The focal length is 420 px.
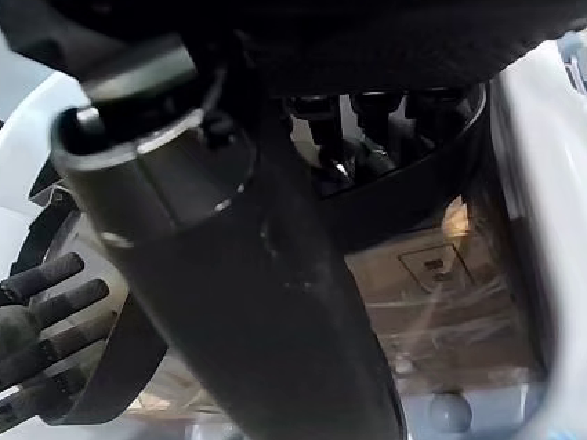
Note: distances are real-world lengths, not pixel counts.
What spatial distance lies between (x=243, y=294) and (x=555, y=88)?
0.122 m

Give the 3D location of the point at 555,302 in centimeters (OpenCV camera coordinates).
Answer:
(6.7, 2.1, 10.1)

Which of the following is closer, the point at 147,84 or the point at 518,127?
the point at 147,84

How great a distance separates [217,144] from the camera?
53 millimetres

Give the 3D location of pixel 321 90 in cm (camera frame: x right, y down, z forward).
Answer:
(0.5, -2.4, 7.8)

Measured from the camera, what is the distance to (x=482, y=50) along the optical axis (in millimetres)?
62

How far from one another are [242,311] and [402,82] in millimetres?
48

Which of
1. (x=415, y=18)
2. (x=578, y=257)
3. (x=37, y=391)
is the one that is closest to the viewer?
(x=415, y=18)

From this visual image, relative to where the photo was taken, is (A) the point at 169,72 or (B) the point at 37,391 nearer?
(A) the point at 169,72

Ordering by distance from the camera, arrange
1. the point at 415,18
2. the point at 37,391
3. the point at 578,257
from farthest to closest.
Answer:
the point at 37,391 → the point at 578,257 → the point at 415,18

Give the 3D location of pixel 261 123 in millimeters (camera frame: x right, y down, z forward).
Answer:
(-4, -13, 58)

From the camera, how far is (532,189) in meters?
0.116

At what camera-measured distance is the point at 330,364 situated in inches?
2.64

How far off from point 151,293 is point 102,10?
0.035 m

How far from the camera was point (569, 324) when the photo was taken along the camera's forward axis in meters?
0.096

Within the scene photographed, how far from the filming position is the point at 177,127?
0.051 meters

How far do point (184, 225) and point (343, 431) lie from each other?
0.049 meters

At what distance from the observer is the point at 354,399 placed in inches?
2.81

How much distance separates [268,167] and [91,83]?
2.4 cm

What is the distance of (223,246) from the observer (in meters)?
0.056

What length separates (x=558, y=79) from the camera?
0.127 meters

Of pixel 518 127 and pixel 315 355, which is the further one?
pixel 518 127

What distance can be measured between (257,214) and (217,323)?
1.8 centimetres
